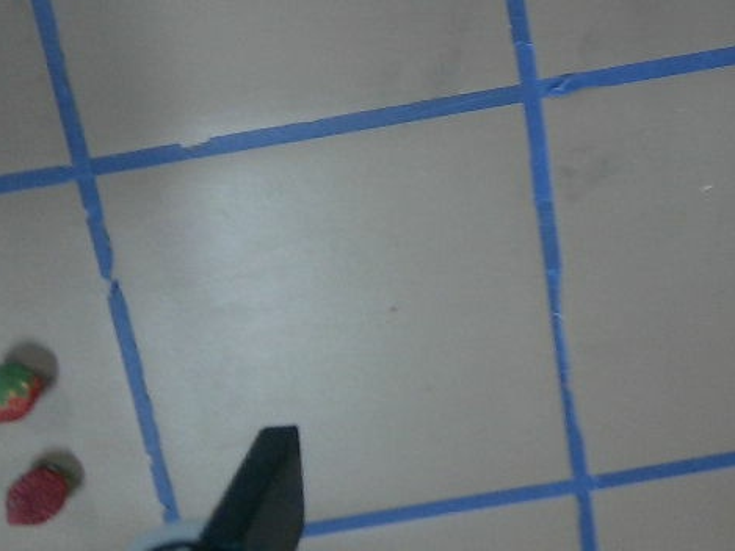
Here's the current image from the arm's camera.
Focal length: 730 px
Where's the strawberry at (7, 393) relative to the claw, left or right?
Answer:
left
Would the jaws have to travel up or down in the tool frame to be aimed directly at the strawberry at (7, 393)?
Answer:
down
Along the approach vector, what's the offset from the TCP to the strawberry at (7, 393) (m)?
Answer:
0.222
